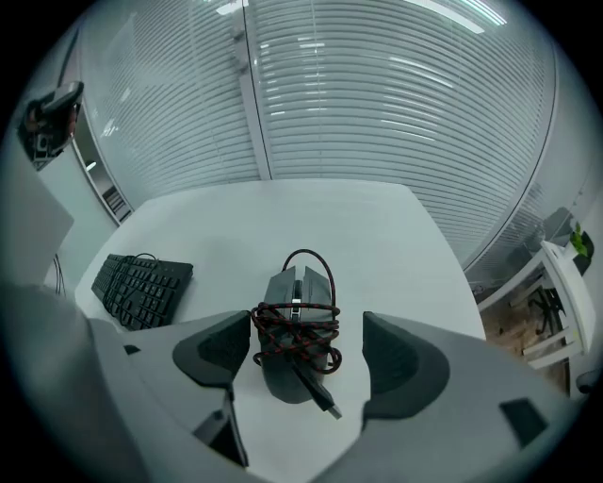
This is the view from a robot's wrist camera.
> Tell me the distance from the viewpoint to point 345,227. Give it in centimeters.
22.6 centimeters
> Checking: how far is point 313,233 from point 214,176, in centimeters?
44.6 centimeters
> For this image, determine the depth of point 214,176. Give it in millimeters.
433 millimeters
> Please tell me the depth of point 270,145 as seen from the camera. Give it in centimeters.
35.7 centimeters
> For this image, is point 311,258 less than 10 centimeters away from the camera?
No
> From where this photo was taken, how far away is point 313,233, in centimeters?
22.4 centimeters
